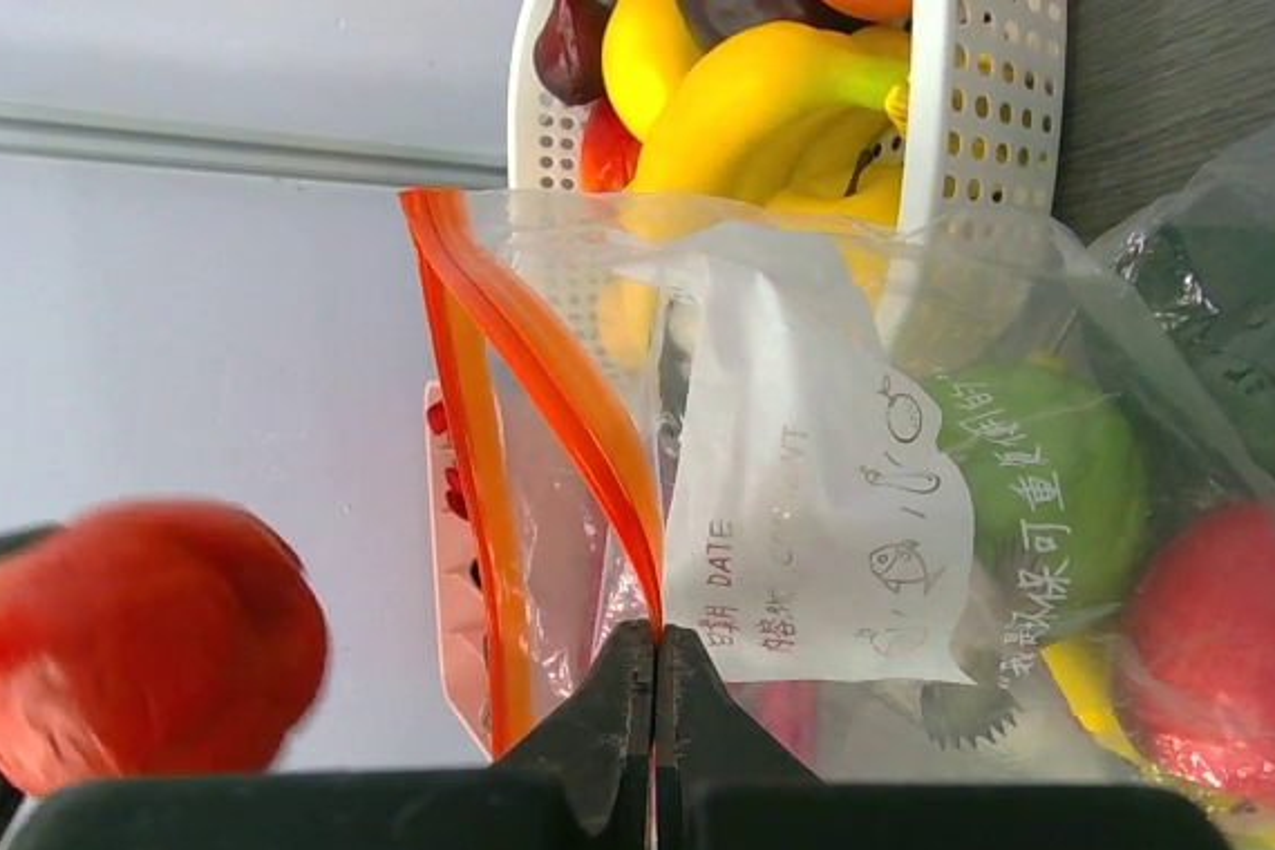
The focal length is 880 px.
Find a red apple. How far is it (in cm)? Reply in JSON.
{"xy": [1258, 625], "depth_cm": 20.8}
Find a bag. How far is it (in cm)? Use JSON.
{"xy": [855, 452], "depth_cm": 16.3}
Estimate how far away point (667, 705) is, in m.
0.103
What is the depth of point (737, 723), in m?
0.096
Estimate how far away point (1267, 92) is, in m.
0.237
